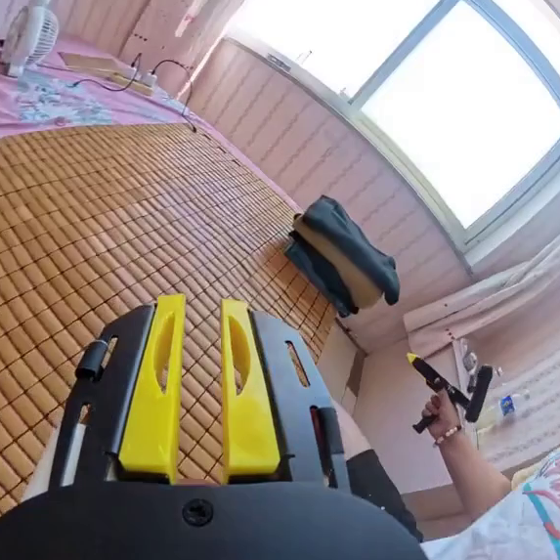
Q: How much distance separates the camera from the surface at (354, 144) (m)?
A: 1.34 meters.
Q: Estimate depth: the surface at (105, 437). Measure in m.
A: 0.05 meters.
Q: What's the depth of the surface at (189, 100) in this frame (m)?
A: 1.40 meters.
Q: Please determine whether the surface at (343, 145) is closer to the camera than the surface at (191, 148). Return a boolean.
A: False
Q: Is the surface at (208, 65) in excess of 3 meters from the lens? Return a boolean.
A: False
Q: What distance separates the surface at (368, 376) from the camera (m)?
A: 1.66 meters.
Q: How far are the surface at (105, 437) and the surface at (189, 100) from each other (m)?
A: 1.81 meters.
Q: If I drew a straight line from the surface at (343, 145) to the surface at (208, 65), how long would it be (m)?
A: 0.89 meters.
